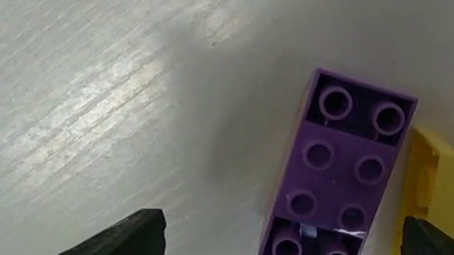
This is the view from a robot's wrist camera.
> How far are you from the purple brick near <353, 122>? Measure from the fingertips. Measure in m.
0.039 m
